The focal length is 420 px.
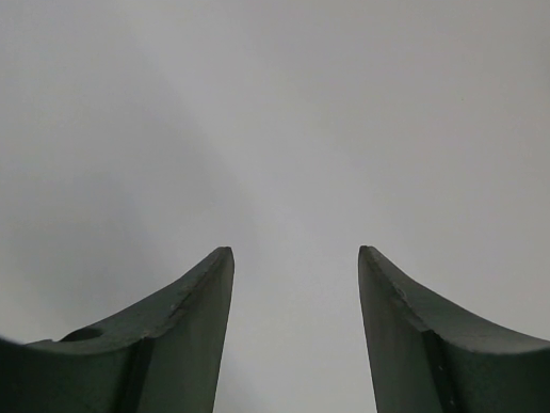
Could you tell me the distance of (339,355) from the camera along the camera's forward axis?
33.9cm

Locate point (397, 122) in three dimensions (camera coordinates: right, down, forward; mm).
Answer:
(104, -72, 349)

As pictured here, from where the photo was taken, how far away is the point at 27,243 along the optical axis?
332 mm

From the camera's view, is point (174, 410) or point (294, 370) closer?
point (174, 410)

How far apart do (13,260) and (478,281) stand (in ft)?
1.240

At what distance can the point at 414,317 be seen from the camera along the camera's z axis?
84 millimetres

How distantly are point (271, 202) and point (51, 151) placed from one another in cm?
17.7

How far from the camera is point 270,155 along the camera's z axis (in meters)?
0.342

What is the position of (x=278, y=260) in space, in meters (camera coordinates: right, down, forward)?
(0.003, 0.044, 0.339)

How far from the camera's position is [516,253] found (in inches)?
13.78

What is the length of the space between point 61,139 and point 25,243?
86 mm

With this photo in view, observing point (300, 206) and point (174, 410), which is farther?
point (300, 206)

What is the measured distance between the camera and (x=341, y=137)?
346 mm

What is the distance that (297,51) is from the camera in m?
0.346

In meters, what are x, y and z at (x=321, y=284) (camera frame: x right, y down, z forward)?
(0.038, 0.064, 0.340)

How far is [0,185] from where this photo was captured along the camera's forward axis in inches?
13.08

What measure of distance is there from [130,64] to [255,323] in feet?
0.757

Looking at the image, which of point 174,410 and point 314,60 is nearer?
point 174,410

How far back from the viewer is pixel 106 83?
0.338 metres

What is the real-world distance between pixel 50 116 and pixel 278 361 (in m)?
0.265

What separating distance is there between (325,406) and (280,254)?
130mm
